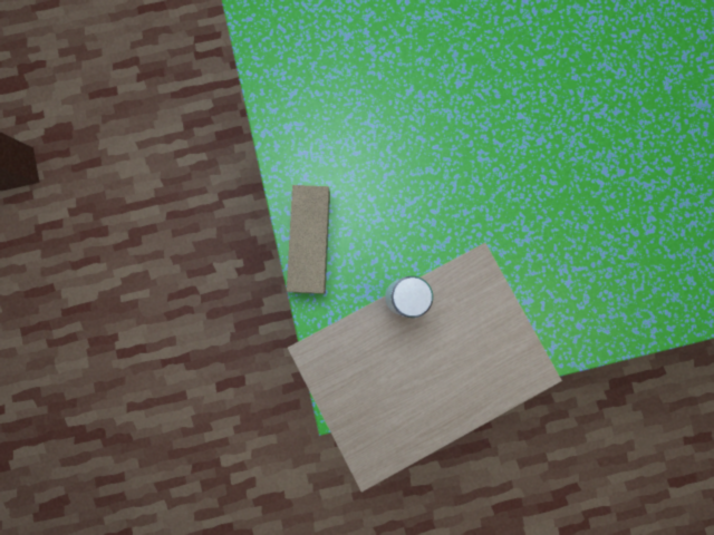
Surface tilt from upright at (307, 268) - 90°
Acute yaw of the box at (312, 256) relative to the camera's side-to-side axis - 88°
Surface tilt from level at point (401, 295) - 0°
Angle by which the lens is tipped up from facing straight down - 4°
